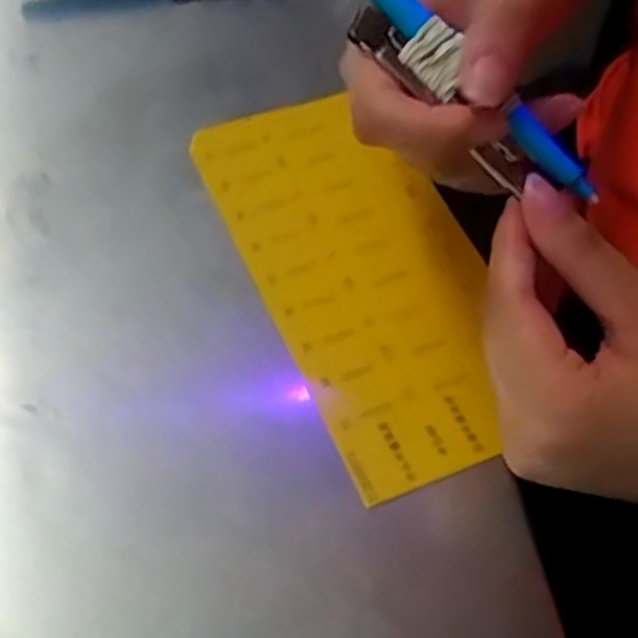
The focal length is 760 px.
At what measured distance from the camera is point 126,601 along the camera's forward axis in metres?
0.246

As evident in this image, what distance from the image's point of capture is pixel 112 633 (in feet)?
0.784

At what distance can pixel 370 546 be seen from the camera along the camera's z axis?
270mm

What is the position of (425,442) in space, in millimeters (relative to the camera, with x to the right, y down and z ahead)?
(40, 47, 285)

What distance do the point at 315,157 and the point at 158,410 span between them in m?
0.146

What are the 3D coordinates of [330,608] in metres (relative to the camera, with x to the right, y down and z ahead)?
(0.004, 0.101, 0.257)

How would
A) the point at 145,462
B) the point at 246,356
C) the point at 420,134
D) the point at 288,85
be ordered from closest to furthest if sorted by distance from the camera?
the point at 420,134, the point at 145,462, the point at 246,356, the point at 288,85

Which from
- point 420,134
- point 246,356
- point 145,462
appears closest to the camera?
point 420,134

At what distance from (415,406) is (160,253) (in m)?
0.125

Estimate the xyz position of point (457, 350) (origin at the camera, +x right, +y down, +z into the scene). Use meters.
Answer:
(0.056, 0.013, 0.308)

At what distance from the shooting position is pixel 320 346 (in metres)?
0.302

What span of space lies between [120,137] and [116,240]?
5.9 cm

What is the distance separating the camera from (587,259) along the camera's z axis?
23.9 cm

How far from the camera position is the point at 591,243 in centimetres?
23.8

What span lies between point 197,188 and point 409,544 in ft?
0.584

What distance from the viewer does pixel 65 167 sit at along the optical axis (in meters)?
0.333

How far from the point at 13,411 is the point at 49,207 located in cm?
9.6

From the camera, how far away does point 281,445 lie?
286mm

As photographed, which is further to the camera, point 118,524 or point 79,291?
point 79,291

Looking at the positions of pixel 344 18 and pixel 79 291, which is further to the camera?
pixel 344 18

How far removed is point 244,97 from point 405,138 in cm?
16.2

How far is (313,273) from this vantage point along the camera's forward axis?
0.324m

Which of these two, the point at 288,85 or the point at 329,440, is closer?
the point at 329,440
